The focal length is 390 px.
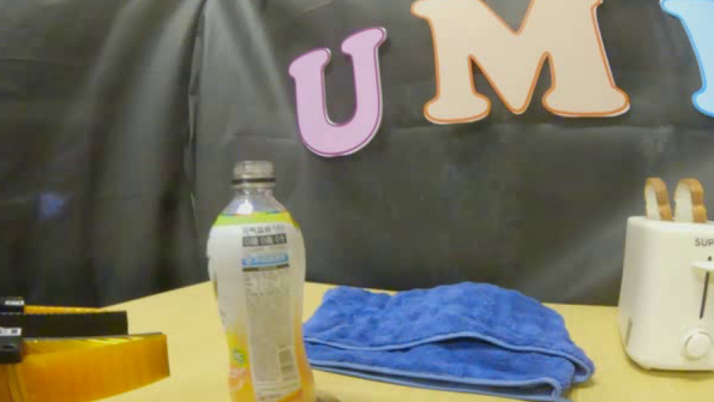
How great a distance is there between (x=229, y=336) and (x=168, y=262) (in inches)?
37.40

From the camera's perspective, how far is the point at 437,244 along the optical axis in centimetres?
74.4

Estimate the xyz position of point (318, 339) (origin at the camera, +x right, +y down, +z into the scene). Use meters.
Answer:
(-0.046, 0.173, 0.402)

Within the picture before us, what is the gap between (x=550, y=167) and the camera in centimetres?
61.9

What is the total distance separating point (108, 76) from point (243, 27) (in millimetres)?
456

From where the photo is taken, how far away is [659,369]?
0.257 meters

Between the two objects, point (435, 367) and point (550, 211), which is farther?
point (550, 211)

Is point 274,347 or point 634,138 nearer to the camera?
point 274,347

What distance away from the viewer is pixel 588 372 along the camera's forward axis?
268 millimetres

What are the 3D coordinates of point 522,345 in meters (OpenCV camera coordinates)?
(0.154, 0.149, 0.309)

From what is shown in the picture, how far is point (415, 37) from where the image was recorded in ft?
2.532

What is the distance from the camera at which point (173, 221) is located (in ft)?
3.518

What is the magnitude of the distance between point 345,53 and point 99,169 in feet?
2.465

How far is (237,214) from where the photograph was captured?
0.226m

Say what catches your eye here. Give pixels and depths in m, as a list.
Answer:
- bottle (259,304): 0.217 m
- white toaster (685,291): 0.248 m
- folded blue towel (445,339): 0.341 m

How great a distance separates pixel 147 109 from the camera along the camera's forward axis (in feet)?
3.395

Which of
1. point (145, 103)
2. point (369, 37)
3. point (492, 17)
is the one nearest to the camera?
point (492, 17)

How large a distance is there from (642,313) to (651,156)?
1.231 ft
